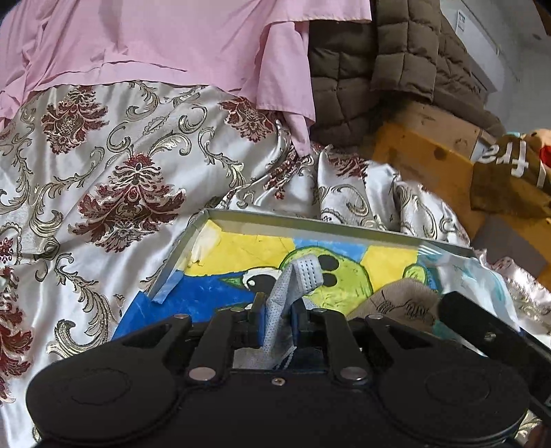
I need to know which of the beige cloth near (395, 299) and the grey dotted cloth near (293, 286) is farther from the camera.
The beige cloth.

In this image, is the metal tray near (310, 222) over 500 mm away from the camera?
No.

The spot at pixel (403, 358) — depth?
~62 mm.

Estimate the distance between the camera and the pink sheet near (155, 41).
~510 mm.

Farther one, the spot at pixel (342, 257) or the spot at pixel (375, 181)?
The spot at pixel (375, 181).

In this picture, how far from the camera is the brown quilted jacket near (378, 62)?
~417 mm.

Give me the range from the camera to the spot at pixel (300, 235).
~307 mm.

